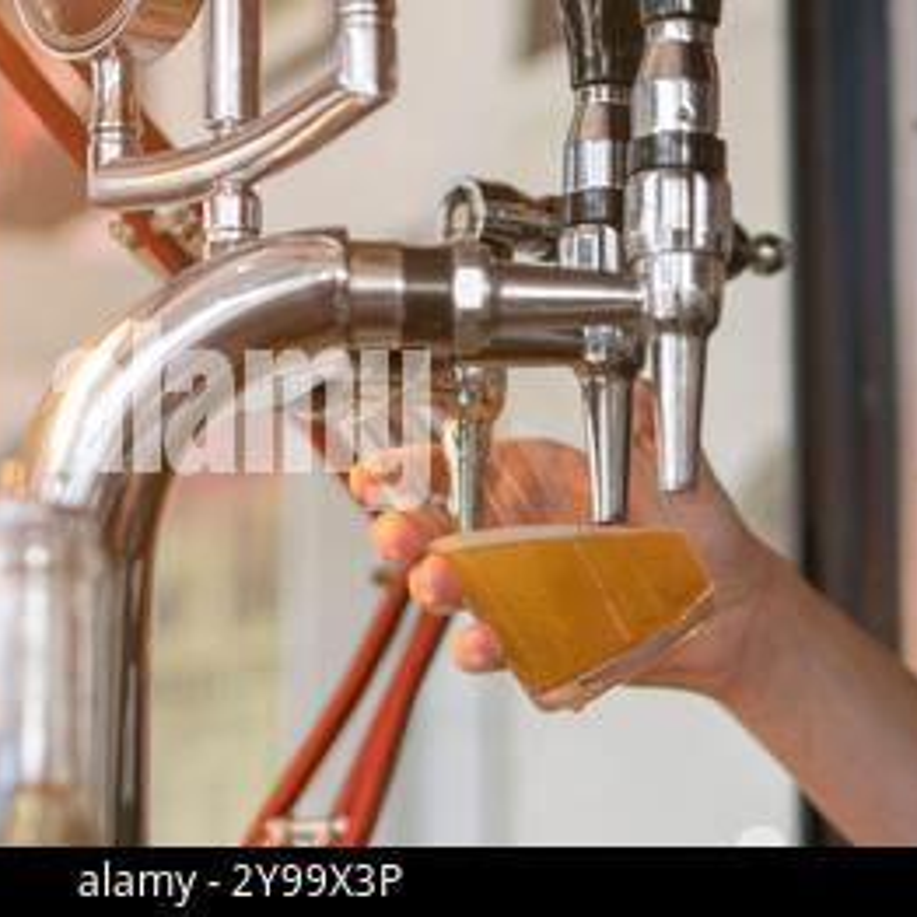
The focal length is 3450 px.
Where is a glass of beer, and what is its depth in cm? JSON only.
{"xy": [582, 603], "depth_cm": 140.5}
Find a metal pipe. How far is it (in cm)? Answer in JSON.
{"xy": [138, 411], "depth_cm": 135.9}
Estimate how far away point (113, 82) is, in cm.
155.1
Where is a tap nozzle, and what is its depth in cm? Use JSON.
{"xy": [610, 418], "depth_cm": 148.5}
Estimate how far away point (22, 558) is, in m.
1.186
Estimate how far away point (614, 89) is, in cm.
150.3
